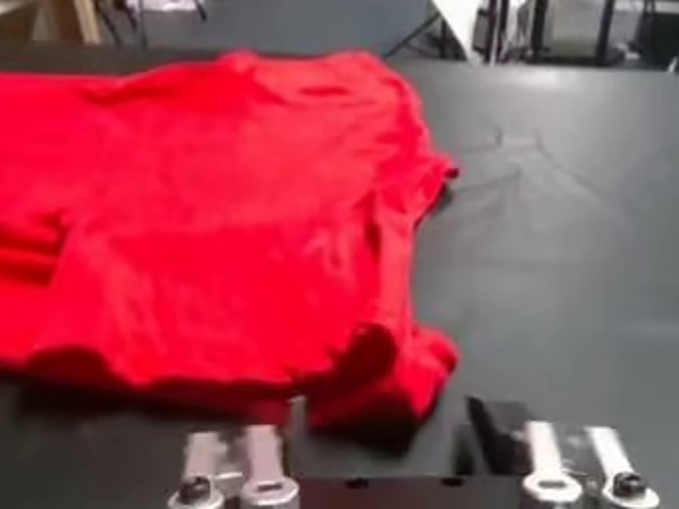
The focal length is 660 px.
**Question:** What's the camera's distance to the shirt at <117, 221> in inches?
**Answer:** Around 13.5 in

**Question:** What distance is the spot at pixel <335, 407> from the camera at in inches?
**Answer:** Around 10.1 in

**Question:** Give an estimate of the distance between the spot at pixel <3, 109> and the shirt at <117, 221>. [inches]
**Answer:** Around 8.3 in

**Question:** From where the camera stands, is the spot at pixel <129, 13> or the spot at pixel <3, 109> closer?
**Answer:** The spot at pixel <3, 109>

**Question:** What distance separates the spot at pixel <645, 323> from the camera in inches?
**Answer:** Around 11.2 in

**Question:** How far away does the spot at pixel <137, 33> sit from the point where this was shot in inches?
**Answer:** Around 151.9 in

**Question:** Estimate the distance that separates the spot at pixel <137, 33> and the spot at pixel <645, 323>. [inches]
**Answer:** Around 158.4 in

